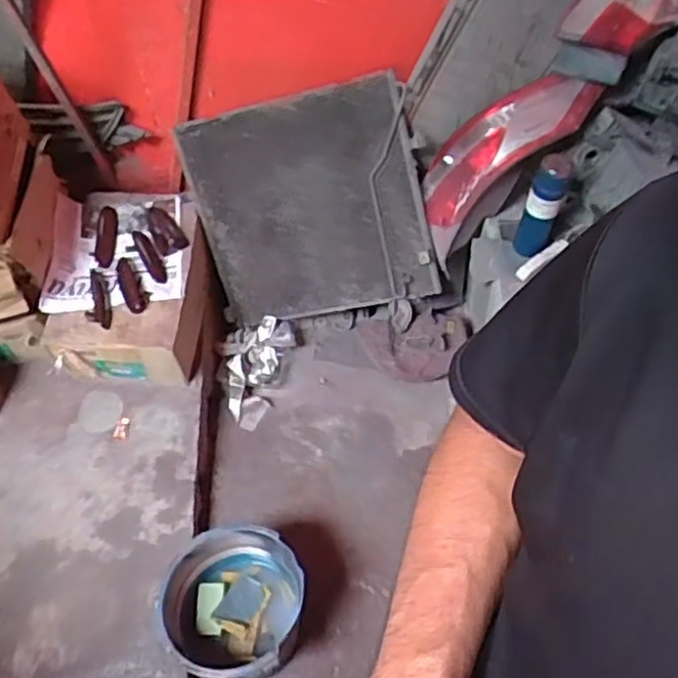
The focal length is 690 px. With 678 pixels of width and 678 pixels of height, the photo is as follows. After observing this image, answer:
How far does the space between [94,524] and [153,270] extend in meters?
0.556

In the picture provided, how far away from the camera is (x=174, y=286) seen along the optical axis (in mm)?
1503

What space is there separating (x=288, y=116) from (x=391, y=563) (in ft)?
2.957

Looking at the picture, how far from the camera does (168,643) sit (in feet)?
3.902

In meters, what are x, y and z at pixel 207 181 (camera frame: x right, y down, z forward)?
(-0.290, -0.346, 1.530)

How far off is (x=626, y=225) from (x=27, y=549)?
1.484 meters

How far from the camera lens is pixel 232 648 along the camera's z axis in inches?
50.08

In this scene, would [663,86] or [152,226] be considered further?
[152,226]

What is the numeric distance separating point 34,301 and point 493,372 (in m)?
1.320

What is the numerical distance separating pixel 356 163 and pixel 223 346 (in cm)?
56.2

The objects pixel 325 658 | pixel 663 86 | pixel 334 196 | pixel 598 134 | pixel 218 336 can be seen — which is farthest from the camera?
pixel 218 336

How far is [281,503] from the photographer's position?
1.533 m

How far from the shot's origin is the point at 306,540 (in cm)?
138.9

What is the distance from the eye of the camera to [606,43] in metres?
1.027

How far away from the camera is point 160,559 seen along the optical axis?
1427mm

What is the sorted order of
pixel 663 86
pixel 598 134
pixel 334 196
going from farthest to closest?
pixel 334 196, pixel 598 134, pixel 663 86

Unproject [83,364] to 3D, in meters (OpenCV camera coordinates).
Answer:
(-0.566, 0.056, 1.538)

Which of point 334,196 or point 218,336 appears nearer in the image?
point 334,196

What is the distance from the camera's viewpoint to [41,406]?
1.624m

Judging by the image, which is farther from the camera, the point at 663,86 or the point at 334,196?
the point at 334,196

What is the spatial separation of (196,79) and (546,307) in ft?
4.219

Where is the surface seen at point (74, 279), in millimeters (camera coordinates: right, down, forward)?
(-587, -133, 1540)

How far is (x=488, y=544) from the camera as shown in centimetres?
42.7
